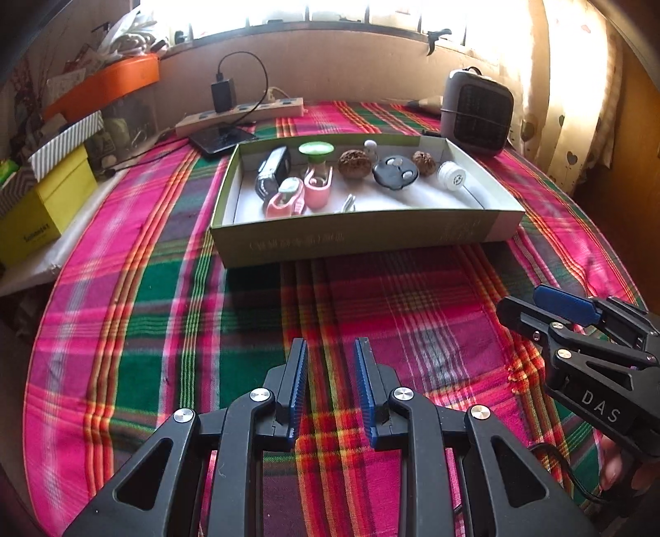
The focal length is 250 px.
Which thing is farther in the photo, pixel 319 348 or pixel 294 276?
pixel 294 276

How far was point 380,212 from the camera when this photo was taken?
0.476 ft

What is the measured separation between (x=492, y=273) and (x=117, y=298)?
29.1 centimetres

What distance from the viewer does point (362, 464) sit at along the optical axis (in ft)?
0.31

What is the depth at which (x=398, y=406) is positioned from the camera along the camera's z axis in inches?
2.85

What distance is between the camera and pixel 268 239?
14.7 centimetres

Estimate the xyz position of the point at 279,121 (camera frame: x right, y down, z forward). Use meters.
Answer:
(-0.088, -0.277, 0.373)

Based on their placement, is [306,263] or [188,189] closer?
[306,263]

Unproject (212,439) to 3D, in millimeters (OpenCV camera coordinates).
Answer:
(-36, 49, 61)

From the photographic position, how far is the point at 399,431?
0.211 feet

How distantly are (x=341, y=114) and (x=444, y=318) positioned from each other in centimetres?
43.6

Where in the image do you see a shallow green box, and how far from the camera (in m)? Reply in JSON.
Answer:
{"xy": [355, 240], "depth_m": 0.159}

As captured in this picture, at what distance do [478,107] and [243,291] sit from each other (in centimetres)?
39.0

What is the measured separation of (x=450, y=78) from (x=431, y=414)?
0.41m

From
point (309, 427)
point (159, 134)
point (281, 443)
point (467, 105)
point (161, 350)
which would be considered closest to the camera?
point (281, 443)

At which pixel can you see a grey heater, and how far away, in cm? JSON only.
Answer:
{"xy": [477, 112], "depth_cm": 26.5}

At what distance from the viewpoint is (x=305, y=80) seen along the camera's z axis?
46.6cm

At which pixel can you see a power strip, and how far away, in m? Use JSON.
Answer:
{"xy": [236, 112], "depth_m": 0.369}

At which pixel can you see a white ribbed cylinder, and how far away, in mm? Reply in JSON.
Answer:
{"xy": [452, 177], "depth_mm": 218}

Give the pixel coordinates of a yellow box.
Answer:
[45,207]

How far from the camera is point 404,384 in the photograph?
11.9 centimetres

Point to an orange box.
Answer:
(107, 83)

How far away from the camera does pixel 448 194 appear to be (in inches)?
8.97
